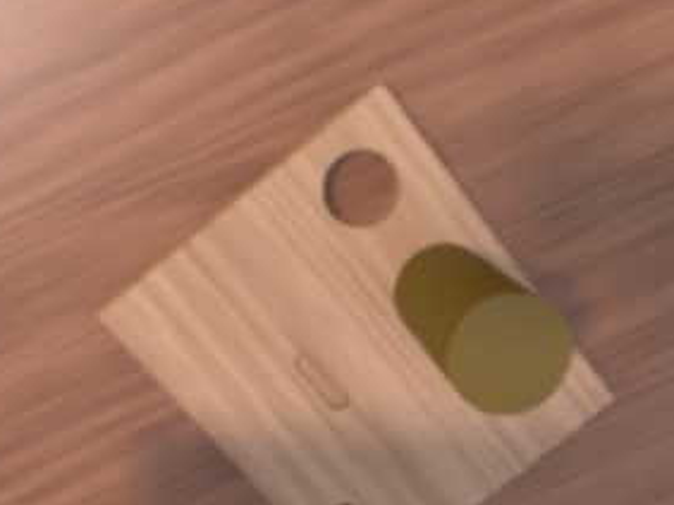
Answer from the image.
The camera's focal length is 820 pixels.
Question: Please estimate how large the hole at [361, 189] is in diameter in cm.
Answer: about 2.2 centimeters

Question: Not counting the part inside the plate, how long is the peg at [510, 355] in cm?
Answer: about 5.4 centimeters

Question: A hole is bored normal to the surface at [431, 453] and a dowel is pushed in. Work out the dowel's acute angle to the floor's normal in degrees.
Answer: about 0°

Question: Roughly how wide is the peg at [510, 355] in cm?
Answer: about 2.9 centimeters

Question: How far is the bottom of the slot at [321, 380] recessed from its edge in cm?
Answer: about 0.3 centimeters

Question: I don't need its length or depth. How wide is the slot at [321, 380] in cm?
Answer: about 0.7 centimeters

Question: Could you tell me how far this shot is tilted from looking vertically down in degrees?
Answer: about 15°

